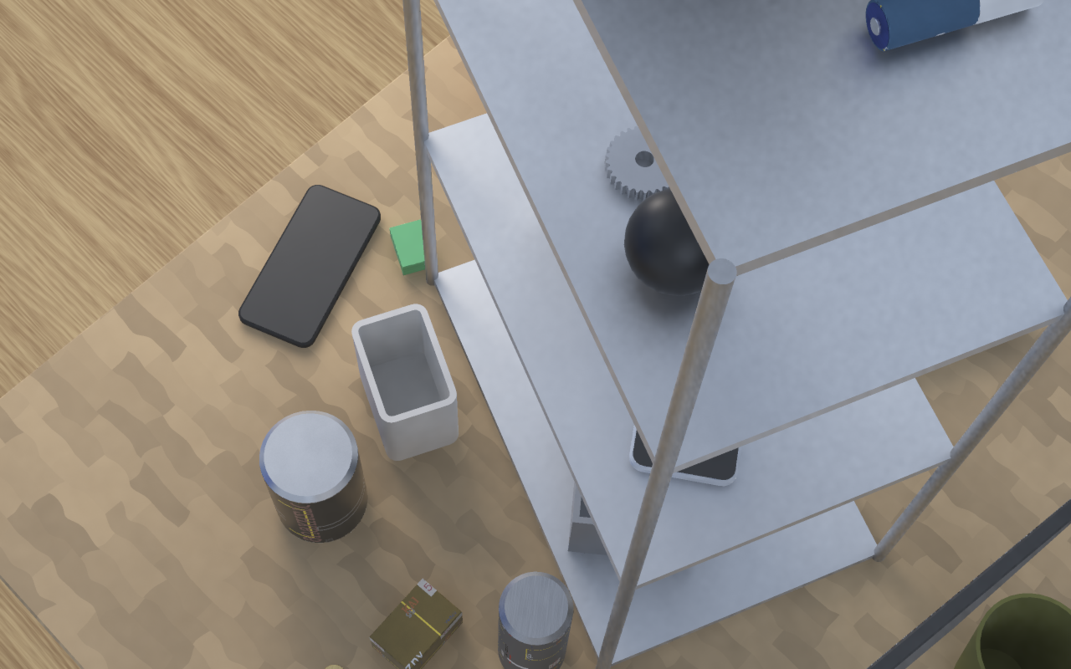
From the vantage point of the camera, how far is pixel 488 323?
1.329 m

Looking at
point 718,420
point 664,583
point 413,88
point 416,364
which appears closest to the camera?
point 718,420

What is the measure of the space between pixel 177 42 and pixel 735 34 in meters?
1.978

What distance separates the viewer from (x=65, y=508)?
4.141 ft

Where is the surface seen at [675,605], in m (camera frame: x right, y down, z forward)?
(0.111, 0.214, 1.232)

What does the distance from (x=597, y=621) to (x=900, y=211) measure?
681mm

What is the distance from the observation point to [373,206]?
1.377 metres

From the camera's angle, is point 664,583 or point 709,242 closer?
point 709,242

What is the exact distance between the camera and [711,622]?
1.228 metres

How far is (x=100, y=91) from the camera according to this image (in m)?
2.429

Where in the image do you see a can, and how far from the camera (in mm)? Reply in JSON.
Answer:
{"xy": [314, 476], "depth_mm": 1163}

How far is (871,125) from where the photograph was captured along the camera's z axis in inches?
24.30

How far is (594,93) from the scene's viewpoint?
889mm

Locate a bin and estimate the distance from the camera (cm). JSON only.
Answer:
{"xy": [407, 381], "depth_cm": 131.2}

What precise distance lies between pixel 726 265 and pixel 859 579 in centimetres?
72.7

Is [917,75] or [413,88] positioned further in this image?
[413,88]

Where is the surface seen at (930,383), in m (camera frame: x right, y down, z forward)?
(0.336, 0.042, 1.328)

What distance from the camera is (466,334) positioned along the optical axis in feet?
4.346

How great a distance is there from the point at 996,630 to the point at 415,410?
477mm
